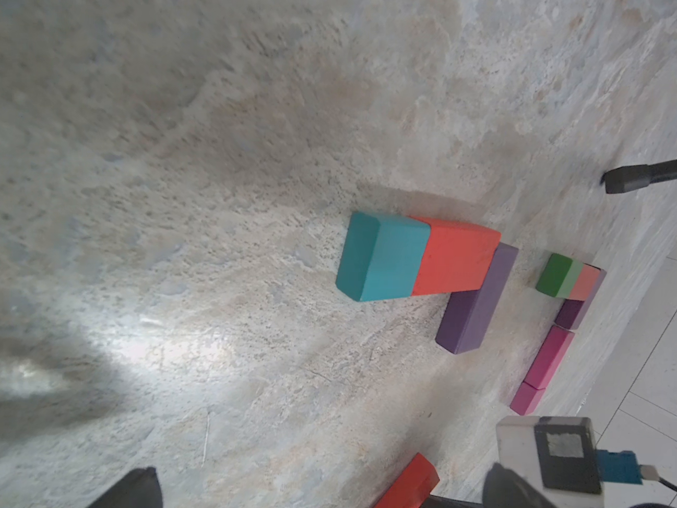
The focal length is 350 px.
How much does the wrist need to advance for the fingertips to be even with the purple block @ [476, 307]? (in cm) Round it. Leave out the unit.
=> 10
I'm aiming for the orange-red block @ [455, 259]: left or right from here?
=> right
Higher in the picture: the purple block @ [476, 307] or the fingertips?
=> the purple block @ [476, 307]
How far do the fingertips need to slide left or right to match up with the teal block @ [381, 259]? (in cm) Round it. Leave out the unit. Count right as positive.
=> 2
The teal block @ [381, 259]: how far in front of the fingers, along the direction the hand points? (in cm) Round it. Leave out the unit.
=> 5
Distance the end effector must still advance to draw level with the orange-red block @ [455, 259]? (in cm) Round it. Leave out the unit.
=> 8
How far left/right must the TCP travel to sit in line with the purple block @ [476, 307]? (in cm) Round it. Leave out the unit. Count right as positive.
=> 8
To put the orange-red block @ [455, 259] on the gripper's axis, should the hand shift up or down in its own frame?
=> up
